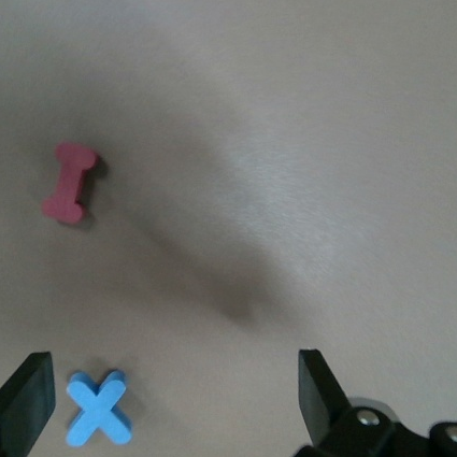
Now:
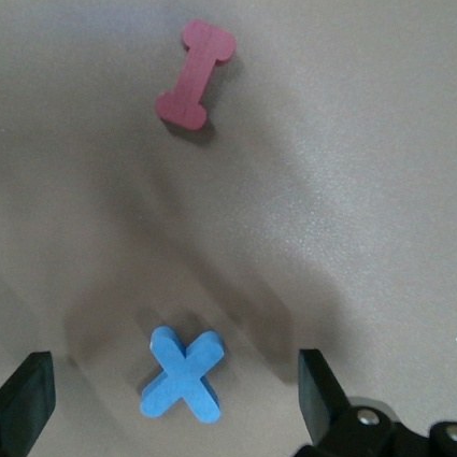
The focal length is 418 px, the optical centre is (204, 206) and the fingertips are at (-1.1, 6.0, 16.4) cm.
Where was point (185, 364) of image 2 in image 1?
[97, 401]
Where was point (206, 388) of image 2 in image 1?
[118, 417]
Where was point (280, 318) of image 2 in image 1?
[175, 352]
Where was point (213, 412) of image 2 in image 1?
[124, 435]
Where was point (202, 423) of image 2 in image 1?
[117, 445]
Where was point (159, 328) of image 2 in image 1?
[75, 374]
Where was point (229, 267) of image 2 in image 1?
[123, 317]
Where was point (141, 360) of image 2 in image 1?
[65, 402]
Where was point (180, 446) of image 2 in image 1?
out of view
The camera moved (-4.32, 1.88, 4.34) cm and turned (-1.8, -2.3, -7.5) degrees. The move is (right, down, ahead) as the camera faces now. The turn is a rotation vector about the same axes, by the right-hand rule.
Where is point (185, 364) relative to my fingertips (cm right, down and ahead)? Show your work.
Match in image 1: (97, 401)
Lens distortion: small
With the camera's turn undone = (97, 401) rotated by (1.8, 2.3, 7.5) degrees = (93, 369)
Disparity in x = 93 - 185 = -92 px
Pixels from centre = 93 - 204 = -111 px
Depth = (focal length × move right - pixels from centre × move ahead) / disparity = (418 × (-4.32) - (-111) × 4.34) / (-92) = (-1805.76 - (-481.74)) / (-92) = -1324.02 / (-92) = 14.4 cm
Right of the camera = (x - centre x) × depth / focal length = (185 - 204) × 14.4 / 418 = -0.7 cm
Down from the camera = (y - centre y) × depth / focal length = (364 - 206) × 14.4 / 418 = 5.4 cm
Offset = (right, down, depth) - fingertips = (-0.7, 5.4, 14.4) - (-1.1, 6.0, 16.4) = (0.4, -0.6, -2.0) cm
Between the fingers? yes
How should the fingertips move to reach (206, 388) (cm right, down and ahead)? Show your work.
Match in image 1: (118, 417)
Lens distortion: small
With the camera's turn undone = (118, 417) rotated by (1.8, 2.3, 7.5) degrees = (111, 388)
Disparity in x = 111 - 206 = -95 px
Pixels from centre = 111 - 204 = -93 px
Depth = (focal length × move right - pixels from centre × move ahead) / disparity = (418 × (-4.32) - (-93) × 4.34) / (-95) = (-1805.76 - (-403.62)) / (-95) = -1402.14 / (-95) = 14.8 cm
Right of the camera = (x - centre x) × depth / focal length = (206 - 204) × 14.8 / 418 = 0.1 cm
Down from the camera = (y - centre y) × depth / focal length = (388 - 206) × 14.8 / 418 = 6.4 cm
Offset = (right, down, depth) - fingertips = (0.1, 6.4, 14.8) - (-1.1, 6.0, 16.4) = (1.2, 0.4, -1.6) cm
Between the fingers? yes
